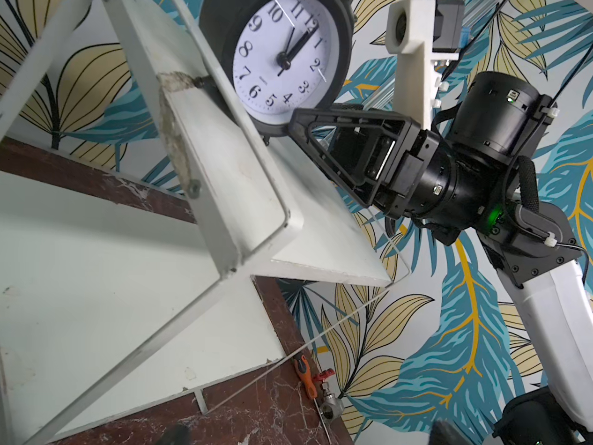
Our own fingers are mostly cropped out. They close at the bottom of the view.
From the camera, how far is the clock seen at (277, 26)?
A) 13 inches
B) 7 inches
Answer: B
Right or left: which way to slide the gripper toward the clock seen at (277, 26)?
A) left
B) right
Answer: A
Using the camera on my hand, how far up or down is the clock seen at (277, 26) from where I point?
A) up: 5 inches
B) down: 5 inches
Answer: A
